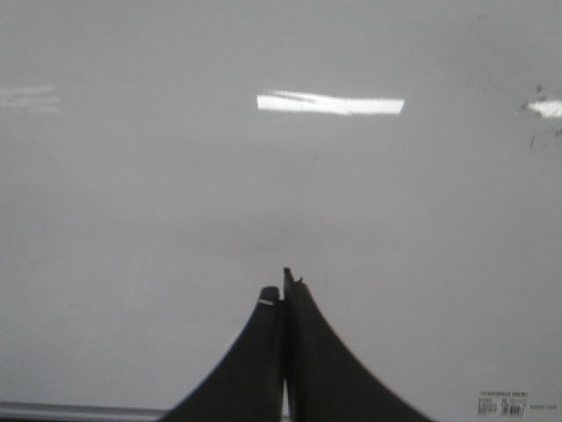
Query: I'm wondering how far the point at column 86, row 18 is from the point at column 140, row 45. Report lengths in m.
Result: 0.050 metres
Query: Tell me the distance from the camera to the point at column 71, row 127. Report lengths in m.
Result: About 0.389 metres from the camera.
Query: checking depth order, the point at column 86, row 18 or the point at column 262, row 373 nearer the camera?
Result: Going with the point at column 262, row 373.
